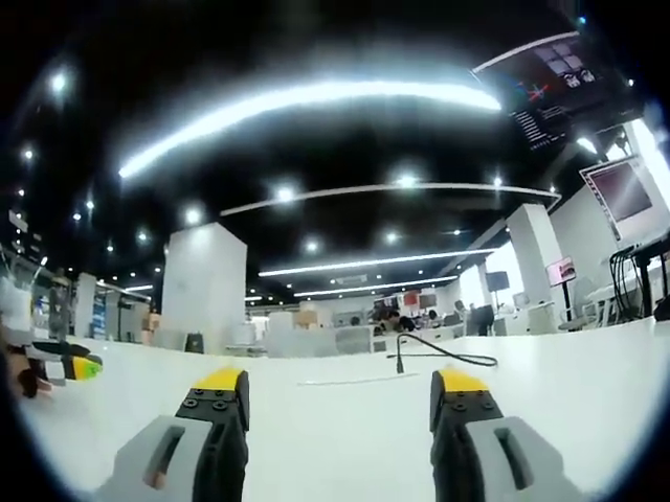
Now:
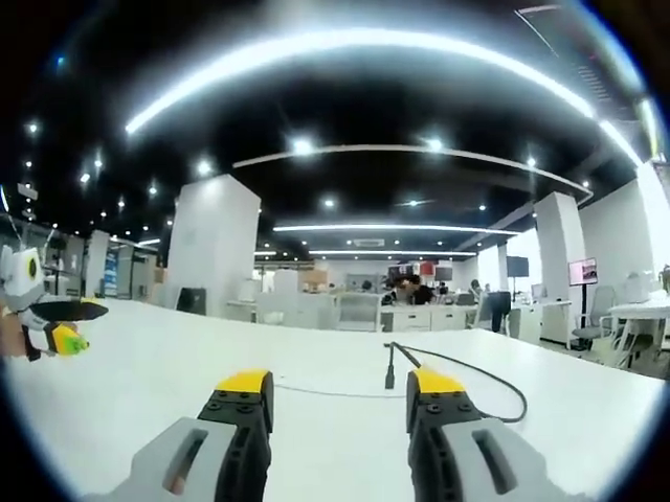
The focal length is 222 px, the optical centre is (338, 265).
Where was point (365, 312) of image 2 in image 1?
[359, 343]
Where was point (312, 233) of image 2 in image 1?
[297, 276]
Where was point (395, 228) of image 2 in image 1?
[376, 263]
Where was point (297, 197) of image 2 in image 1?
[282, 241]
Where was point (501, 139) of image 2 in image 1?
[468, 165]
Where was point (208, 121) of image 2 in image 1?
[196, 169]
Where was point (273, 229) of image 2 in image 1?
[259, 274]
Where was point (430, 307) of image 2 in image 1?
[419, 332]
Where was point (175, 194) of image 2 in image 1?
[164, 241]
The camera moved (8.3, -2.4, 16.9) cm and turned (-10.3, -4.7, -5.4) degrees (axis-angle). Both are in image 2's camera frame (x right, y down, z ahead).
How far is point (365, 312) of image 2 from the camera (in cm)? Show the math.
Same point in image 1: (359, 343)
Lens distortion: small
Corrected for the turn = (359, 343) rotated by (10.3, 4.7, 5.4) degrees = (371, 303)
Shift in y = 303 - 312 = -9 px, too small to triangulate
Depth by eye: about 213.0 cm
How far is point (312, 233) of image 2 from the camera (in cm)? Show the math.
Same point in image 1: (297, 276)
Lens distortion: small
Corrected for the turn = (297, 276) rotated by (10.3, 4.7, 5.4) degrees = (316, 233)
Shift in x = 316 - 312 = 4 px, too small to triangulate
Depth by eye: about 513.4 cm
